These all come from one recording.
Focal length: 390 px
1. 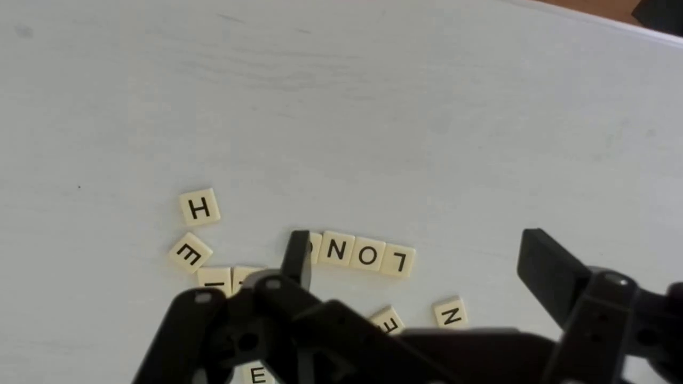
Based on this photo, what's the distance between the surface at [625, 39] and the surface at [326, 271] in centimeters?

21.5

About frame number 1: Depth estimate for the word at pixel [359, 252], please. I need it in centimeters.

23.2

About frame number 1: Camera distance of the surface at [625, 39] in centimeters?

22.0

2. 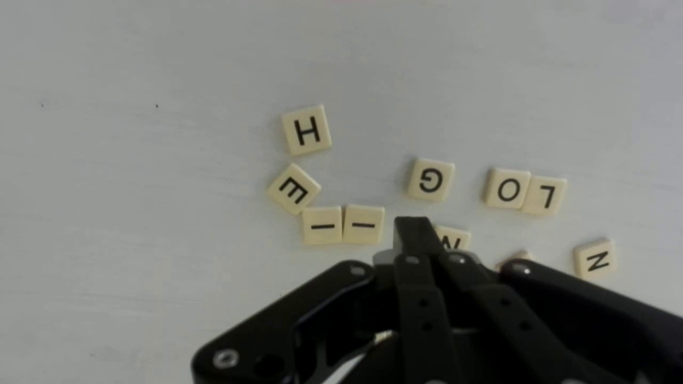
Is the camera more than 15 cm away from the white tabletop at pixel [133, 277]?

Yes

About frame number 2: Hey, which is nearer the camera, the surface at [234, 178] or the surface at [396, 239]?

surface at [396, 239]

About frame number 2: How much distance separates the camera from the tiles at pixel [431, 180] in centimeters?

18.5

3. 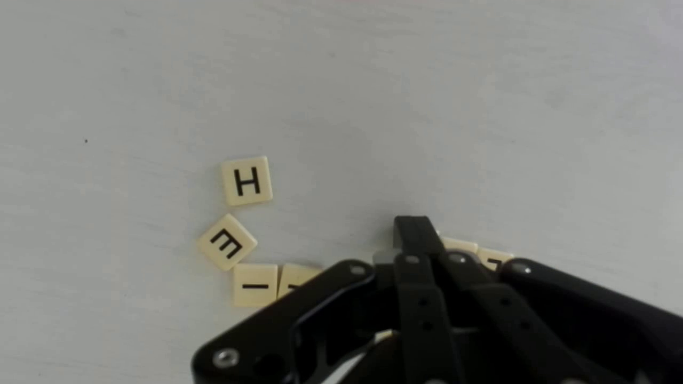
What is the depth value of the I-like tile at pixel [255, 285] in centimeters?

17.1

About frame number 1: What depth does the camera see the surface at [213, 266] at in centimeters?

22.8

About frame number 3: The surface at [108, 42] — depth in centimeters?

15.0

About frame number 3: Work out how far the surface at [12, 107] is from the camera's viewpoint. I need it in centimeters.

15.0

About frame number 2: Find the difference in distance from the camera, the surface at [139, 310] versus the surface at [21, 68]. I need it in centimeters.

4.3

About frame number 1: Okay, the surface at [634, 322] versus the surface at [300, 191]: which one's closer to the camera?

surface at [634, 322]

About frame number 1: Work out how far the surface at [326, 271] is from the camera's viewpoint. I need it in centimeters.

23.6

